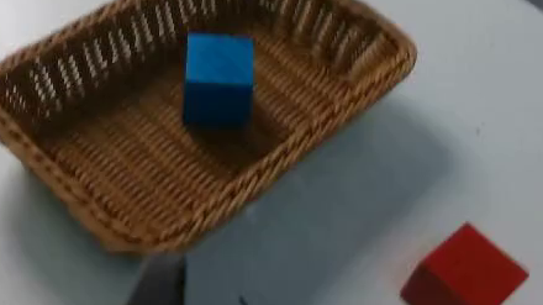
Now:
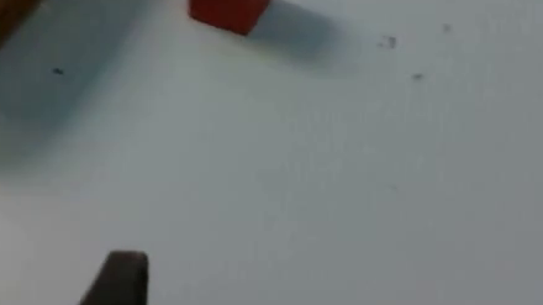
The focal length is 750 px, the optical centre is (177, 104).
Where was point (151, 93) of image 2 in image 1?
out of view
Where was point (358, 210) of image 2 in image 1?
out of view
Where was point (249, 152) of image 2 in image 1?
out of view
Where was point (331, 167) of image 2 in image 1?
out of view
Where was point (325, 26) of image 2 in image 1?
out of view
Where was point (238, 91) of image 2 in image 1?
out of view
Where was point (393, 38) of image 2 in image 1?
out of view
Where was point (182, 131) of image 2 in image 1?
out of view
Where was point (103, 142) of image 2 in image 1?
out of view
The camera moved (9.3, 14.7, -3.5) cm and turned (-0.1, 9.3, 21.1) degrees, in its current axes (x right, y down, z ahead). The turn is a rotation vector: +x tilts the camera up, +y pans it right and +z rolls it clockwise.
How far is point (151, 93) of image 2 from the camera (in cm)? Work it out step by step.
Match in image 1: out of view, so can't triangulate
Depth by eye: about 52.2 cm
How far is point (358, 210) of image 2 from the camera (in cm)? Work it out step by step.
Match in image 1: out of view, so can't triangulate
Depth by eye: about 45.0 cm
